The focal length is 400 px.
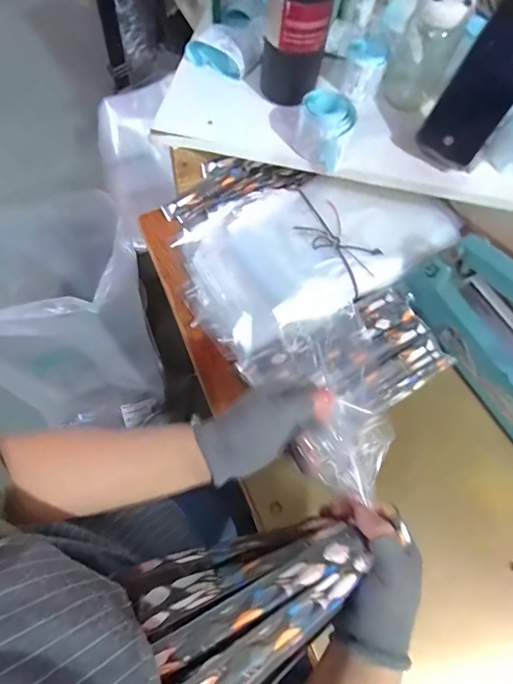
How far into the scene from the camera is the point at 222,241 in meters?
0.571

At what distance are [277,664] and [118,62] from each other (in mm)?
1694

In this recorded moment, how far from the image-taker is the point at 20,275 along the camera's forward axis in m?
0.600

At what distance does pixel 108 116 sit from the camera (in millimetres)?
1007

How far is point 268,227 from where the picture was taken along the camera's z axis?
22.55 inches

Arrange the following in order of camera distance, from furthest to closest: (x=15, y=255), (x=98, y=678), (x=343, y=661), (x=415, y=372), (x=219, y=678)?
(x=15, y=255), (x=415, y=372), (x=343, y=661), (x=219, y=678), (x=98, y=678)

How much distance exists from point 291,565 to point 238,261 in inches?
15.16

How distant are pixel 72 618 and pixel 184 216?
1.771 feet

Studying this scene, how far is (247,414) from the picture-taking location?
13.18 inches

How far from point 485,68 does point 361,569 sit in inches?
21.42

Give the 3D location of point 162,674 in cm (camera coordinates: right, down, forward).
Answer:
(-6.6, 22.8, 26.5)

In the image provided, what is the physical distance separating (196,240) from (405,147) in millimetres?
314

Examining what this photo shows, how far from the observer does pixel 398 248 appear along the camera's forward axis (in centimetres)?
59.1

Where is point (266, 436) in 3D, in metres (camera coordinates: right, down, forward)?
(0.007, 0.080, 0.336)

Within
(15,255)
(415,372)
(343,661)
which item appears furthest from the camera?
(15,255)

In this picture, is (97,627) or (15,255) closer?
(97,627)

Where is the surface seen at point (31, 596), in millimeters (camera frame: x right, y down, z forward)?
(-127, 143, 213)

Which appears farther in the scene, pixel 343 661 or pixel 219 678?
pixel 343 661

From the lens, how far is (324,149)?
0.513 metres

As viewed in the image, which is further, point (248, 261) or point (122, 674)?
point (248, 261)

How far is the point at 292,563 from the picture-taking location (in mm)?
317

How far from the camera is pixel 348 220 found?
0.586 m

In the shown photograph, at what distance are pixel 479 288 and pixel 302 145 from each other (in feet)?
0.964
